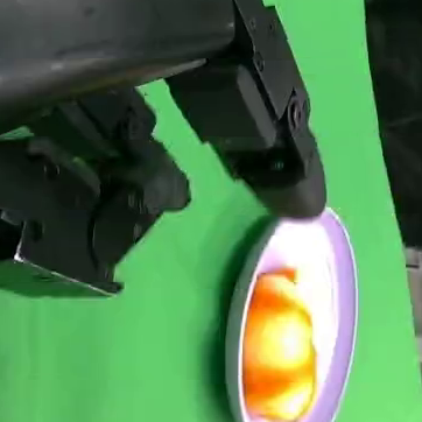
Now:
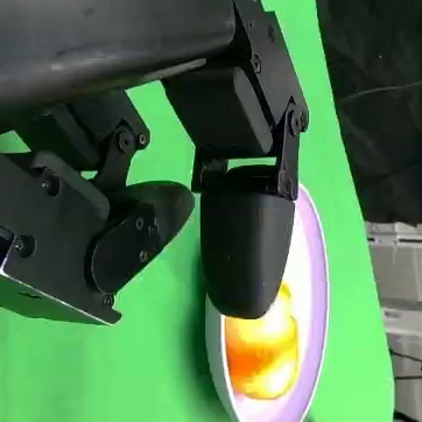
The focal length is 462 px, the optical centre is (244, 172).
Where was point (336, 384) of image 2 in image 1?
[360, 412]
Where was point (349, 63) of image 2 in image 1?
[402, 86]
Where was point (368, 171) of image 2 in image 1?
[417, 197]
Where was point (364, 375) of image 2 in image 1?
[392, 407]
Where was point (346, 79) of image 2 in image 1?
[399, 102]
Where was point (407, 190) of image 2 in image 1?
out of view
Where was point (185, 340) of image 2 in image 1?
[205, 356]
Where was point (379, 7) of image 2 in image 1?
out of view
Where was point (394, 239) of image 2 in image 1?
out of view
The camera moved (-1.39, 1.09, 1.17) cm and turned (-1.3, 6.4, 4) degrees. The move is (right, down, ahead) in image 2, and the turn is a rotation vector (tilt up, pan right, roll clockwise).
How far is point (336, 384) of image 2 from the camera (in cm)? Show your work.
In image 1: (360, 412)
Lens distortion: too large to triangulate
Depth ≈ 52.1 cm
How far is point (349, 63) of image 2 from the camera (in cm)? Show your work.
In image 1: (402, 86)
Lens distortion: small
Corrected for the turn = (402, 86) rotated by (1.3, -6.4, -4) degrees = (340, 69)
Parallax in x = 340 − 349 = -9 px, too small to triangulate
Depth ≈ 97.7 cm
